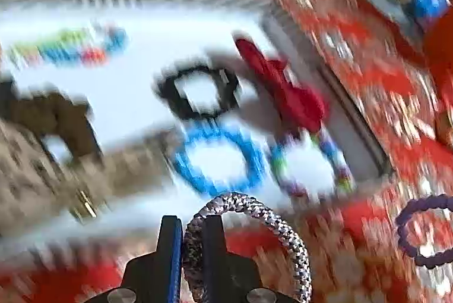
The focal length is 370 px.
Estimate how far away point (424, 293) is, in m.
0.225
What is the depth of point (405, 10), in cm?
60.8
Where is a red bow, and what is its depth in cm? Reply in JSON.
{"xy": [300, 106], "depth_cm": 26.9}
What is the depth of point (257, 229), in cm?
23.1
